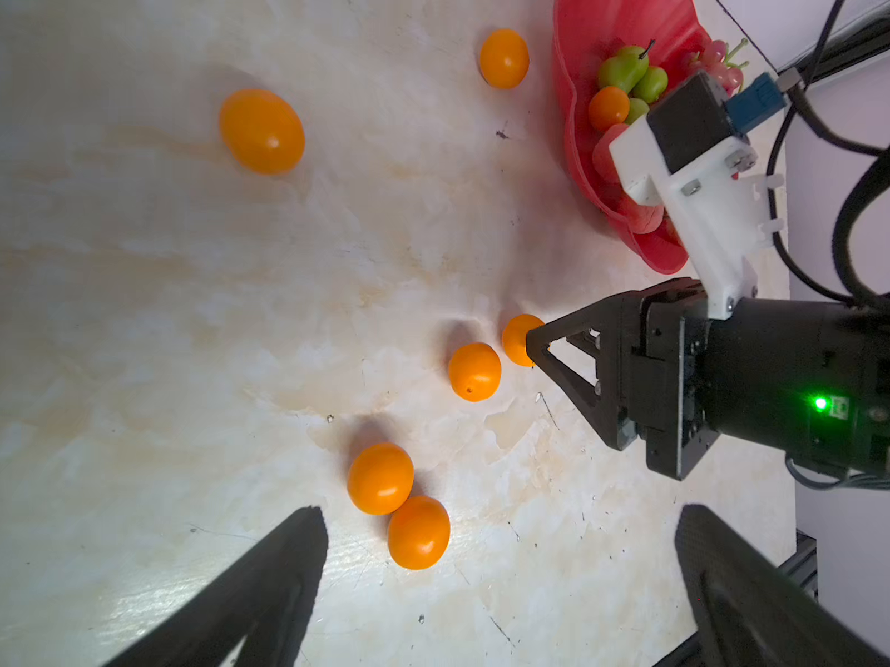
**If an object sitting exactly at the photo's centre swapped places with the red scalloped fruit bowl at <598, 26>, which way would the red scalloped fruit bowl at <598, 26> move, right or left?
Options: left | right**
left

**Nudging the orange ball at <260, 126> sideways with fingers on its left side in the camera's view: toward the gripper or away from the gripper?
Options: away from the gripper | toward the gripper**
toward the gripper

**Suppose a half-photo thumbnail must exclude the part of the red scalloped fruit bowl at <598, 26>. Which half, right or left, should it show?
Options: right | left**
left

